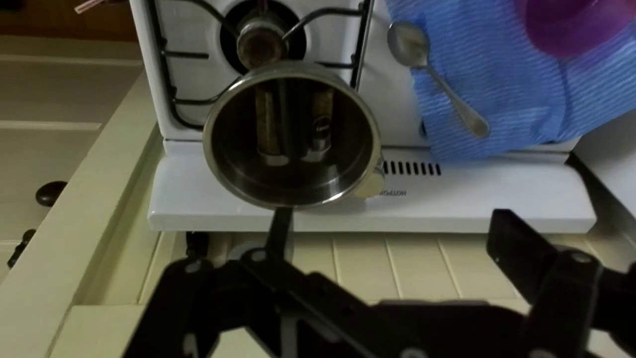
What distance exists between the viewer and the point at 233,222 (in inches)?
18.11

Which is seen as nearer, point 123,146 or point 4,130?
point 123,146

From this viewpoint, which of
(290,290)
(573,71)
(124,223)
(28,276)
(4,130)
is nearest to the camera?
(290,290)

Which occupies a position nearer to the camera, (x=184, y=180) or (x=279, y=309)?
(x=279, y=309)

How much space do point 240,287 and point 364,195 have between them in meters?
0.32

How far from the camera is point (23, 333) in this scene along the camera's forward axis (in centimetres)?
40.2

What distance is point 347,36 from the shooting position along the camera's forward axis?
419 millimetres

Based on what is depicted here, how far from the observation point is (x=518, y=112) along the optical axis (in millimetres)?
441

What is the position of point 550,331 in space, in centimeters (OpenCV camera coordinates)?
(4.8, 3.2, 7.7)

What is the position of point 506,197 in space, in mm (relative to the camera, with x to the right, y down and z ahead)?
(251, 24, 497)

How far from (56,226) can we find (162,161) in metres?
0.19

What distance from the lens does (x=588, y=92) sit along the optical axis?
0.41 metres

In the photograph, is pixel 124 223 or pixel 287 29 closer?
pixel 287 29

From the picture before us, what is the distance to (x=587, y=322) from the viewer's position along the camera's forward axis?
82 millimetres

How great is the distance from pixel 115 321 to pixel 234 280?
15.69 inches

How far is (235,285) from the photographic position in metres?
0.11

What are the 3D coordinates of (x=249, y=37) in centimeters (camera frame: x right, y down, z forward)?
(-7.9, -15.7, 40.1)

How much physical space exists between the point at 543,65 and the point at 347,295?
414mm

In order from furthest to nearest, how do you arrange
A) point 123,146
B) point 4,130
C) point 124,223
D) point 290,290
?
point 4,130, point 123,146, point 124,223, point 290,290

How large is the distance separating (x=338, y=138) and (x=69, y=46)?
129.6 cm

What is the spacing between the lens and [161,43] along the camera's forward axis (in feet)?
1.33

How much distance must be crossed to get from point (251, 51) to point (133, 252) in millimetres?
325

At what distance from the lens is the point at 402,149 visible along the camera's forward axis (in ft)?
1.69
